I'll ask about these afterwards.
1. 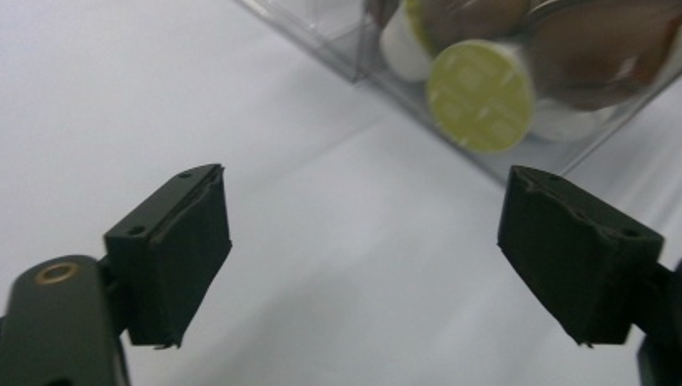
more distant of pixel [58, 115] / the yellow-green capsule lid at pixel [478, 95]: Pixel [58, 115].
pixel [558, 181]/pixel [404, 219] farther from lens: Pixel [404, 219].
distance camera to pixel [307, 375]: 129 mm.
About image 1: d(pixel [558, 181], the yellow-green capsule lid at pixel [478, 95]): 80 mm.
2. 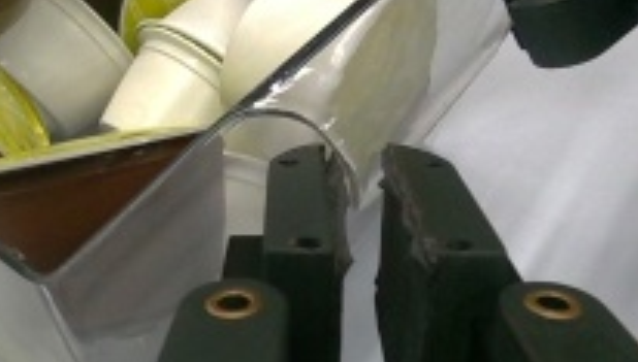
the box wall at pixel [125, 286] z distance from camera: 83 mm.
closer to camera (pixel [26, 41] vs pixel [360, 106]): Pixel [360, 106].
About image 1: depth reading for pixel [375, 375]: 130 mm.
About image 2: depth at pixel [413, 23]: 130 mm.
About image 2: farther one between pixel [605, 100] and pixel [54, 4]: Pixel [605, 100].
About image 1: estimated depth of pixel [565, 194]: 83 mm.
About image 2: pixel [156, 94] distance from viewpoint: 169 mm.
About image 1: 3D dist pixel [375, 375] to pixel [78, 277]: 102 mm.
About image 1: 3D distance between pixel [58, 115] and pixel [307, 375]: 181 mm.
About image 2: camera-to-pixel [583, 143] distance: 236 mm.
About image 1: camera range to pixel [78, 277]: 66 mm.
